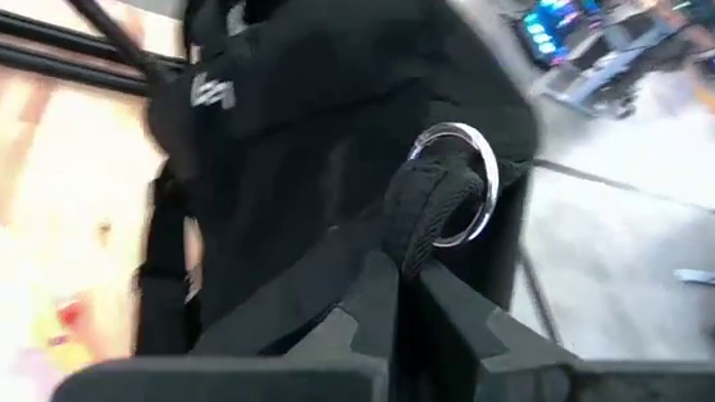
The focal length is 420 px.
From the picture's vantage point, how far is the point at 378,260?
0.324ft

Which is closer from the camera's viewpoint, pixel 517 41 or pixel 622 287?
pixel 622 287

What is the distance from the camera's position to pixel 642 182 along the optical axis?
126.66 inches

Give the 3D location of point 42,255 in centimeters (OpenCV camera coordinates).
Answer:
(-31.8, 5.5, 42.2)

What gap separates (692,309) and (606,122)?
65.60 inches

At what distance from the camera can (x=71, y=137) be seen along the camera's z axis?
0.504m

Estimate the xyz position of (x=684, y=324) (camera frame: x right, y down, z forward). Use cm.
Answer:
(201.4, 76.0, 246.2)

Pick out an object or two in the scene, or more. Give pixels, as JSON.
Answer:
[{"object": "silver metal ring", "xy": [458, 178]}]

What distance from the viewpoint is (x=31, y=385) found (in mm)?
361

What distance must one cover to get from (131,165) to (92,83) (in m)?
0.136

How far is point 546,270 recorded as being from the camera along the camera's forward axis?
2.121 m

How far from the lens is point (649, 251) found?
2731 mm

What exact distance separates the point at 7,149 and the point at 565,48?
382.4 centimetres

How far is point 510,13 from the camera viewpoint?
3.841 meters

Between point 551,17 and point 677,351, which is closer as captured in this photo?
point 677,351

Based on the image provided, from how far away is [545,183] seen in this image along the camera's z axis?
2586 mm

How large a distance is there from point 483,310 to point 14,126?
0.594 metres

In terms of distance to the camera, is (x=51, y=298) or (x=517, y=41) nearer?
(x=51, y=298)
